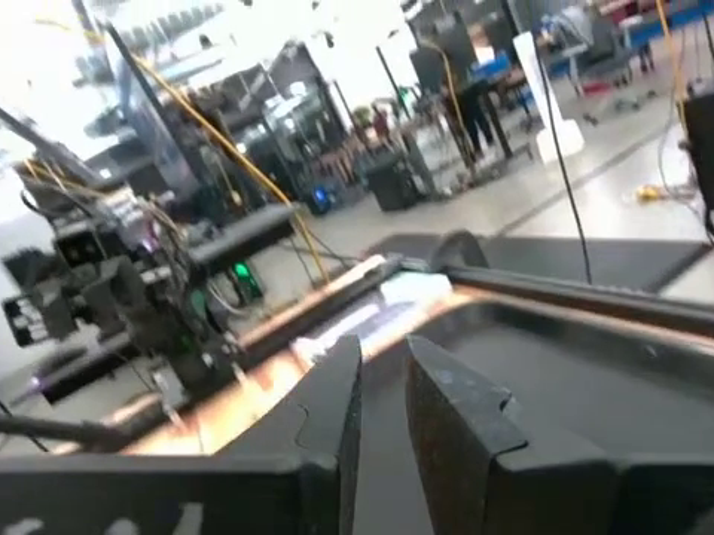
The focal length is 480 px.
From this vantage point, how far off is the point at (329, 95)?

5065 mm

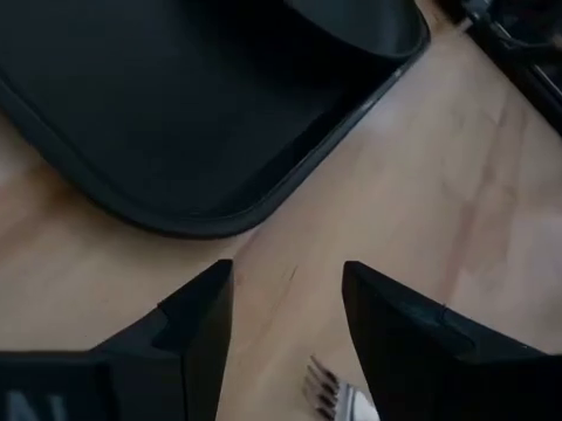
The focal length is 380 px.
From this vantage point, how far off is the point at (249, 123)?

265 mm

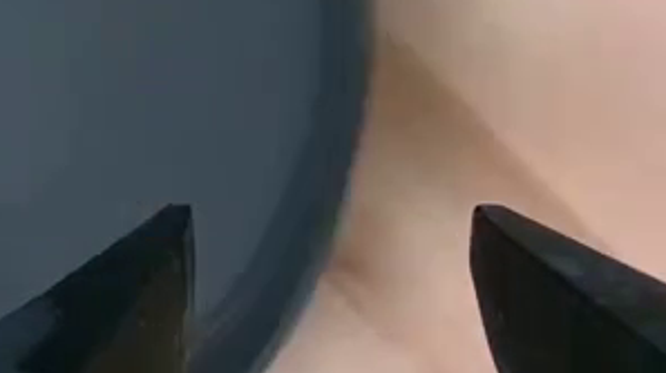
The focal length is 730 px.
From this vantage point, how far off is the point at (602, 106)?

117 mm

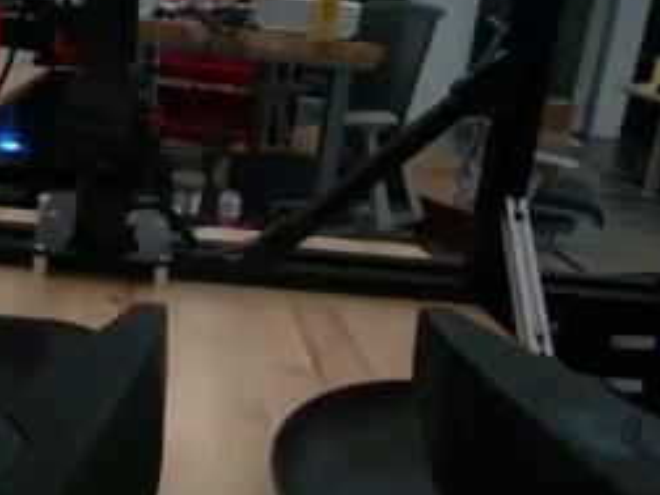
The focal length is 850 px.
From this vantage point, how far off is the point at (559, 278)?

864 mm

